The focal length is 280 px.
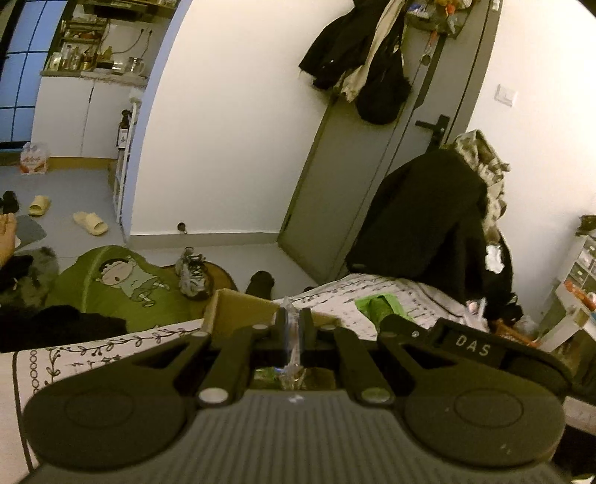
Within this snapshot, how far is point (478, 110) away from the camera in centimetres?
84.4

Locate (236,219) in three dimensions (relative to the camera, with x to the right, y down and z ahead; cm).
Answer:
(-31.3, -15.5, 146.8)

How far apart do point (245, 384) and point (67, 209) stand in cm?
166.8

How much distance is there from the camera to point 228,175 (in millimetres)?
1290

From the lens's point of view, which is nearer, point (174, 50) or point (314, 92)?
point (174, 50)

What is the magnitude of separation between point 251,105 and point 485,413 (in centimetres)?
133.0

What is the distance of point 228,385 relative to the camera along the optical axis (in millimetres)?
62

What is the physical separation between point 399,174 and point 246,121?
79.8 centimetres

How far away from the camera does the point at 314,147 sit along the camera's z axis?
4.930 feet

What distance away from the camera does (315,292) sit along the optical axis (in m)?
0.521

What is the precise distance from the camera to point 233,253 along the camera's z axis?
4.771 feet

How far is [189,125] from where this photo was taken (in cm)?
102.9

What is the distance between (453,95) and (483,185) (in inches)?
27.18

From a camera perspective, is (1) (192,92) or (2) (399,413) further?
(1) (192,92)

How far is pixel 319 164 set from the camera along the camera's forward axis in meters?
1.491

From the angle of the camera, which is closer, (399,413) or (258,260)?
(399,413)

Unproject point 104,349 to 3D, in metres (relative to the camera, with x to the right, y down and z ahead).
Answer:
(-0.222, 0.118, 0.252)

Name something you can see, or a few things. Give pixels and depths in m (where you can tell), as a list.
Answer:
- green cartoon cushion [119,283]: 0.922 m
- patterned bedspread [402,294]
- thin clear wrapper [291,346]
- cardboard box [238,311]: 0.301 m
- grey door [376,156]: 1.228 m
- dark coat [428,219]: 0.578 m
